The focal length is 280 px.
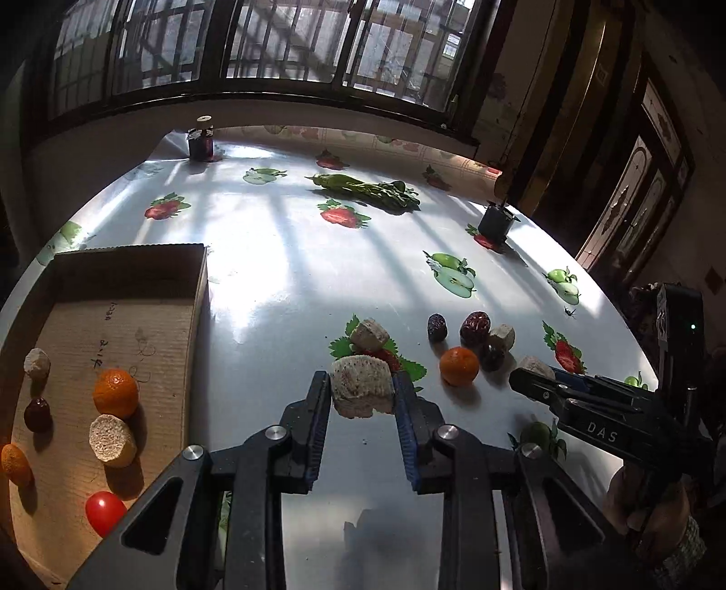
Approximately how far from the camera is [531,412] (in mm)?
214

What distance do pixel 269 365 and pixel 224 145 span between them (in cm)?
58.1

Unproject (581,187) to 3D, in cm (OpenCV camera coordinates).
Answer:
(120.1, -64.6, 106.7)

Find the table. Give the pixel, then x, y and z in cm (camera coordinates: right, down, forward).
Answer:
(282,282), at (-7.6, -2.3, 25.9)

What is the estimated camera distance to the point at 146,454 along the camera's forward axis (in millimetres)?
116

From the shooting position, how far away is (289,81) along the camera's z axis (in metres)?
0.95

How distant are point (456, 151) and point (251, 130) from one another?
109.4 cm

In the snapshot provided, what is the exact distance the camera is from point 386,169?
0.60m

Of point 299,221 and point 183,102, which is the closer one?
point 299,221

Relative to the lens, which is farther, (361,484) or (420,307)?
(420,307)

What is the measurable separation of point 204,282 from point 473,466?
23.0cm

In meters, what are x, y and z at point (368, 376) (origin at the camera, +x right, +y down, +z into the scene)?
(0.003, 0.028, 0.110)

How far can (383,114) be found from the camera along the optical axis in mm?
1045

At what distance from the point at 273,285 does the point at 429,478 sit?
0.737 feet

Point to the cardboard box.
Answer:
[136, 318]

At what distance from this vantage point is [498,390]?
22.5cm

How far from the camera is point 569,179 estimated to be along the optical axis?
103.0cm

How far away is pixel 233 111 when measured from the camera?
886 millimetres

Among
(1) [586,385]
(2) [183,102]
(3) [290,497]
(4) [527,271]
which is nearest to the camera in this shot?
(3) [290,497]
